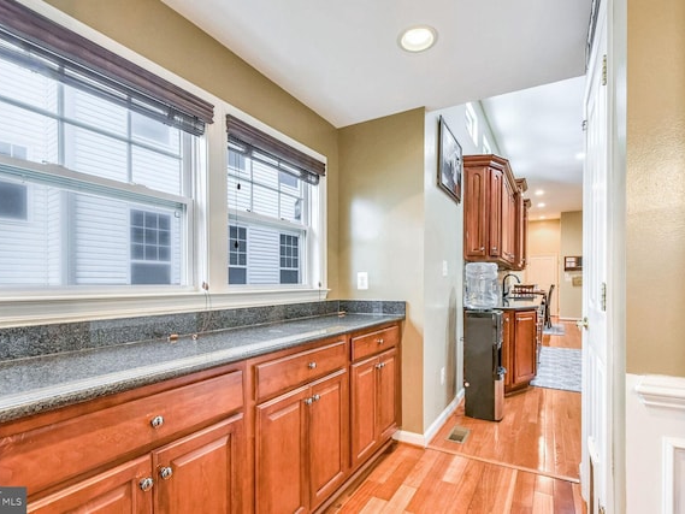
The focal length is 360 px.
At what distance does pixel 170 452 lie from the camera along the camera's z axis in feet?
3.40

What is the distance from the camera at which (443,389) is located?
9.91ft

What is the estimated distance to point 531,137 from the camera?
5.30 m

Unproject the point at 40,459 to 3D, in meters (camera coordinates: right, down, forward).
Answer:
(-0.68, 0.45, 0.77)

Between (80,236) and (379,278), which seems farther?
(379,278)

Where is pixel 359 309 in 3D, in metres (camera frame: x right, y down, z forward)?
(0.13, 0.42, 2.80)

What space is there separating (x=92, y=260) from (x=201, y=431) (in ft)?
2.75

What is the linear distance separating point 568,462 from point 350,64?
112 inches

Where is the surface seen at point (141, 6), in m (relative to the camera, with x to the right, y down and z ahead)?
(-0.88, -1.09, 1.51)

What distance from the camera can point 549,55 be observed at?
6.70 feet

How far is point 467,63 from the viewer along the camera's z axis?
6.86 ft

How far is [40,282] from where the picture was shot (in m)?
1.25

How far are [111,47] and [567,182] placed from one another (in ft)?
26.4

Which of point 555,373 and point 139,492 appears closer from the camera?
point 139,492

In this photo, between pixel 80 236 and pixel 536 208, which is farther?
pixel 536 208

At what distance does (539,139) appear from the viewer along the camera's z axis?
530 centimetres

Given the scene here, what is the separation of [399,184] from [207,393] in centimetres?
200

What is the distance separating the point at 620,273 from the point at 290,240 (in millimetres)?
1898

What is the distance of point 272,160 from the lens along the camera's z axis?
7.47 feet

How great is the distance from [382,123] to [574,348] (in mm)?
5523

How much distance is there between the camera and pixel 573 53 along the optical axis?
2.02 meters

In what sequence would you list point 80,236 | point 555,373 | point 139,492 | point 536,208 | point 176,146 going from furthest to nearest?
point 536,208 > point 555,373 > point 176,146 > point 80,236 > point 139,492

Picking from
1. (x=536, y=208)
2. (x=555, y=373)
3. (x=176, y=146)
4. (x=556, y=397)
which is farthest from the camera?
(x=536, y=208)
